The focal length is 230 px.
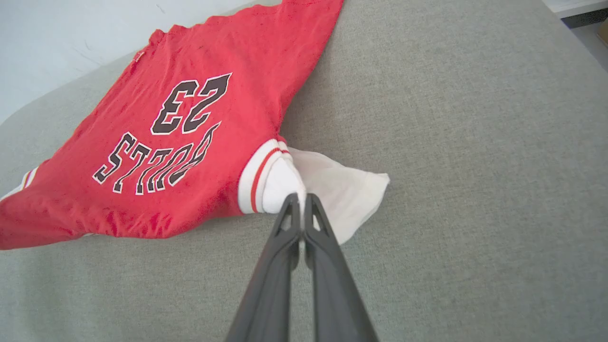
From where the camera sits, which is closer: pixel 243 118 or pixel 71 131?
pixel 243 118

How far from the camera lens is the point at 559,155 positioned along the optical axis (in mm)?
169

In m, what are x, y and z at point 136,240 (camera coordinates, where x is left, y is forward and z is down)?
(0.172, 0.238, 0.073)

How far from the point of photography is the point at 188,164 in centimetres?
22.8

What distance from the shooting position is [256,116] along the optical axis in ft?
0.716

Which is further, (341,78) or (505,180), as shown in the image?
(341,78)

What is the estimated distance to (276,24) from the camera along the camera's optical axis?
28.5 cm

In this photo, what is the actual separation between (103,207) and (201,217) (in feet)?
0.456

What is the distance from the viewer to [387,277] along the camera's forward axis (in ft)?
0.568

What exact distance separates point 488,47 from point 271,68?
0.709 feet

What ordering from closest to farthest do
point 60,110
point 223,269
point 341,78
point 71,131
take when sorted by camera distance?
point 223,269 < point 341,78 < point 71,131 < point 60,110

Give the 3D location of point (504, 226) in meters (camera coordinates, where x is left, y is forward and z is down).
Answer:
(-0.144, 0.163, 0.041)

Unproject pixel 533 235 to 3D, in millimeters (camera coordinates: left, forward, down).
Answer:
(-161, 157, 46)

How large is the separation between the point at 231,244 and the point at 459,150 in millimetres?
209

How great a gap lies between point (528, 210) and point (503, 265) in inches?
1.77

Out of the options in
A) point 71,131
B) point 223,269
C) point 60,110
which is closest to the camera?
point 223,269

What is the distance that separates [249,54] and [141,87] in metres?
0.167

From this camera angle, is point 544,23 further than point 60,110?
No

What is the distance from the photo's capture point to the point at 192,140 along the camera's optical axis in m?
0.244

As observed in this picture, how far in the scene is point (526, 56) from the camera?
0.680 ft

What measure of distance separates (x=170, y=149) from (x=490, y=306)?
30.7cm

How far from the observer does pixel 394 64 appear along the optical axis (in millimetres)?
232

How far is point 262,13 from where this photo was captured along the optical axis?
299 mm
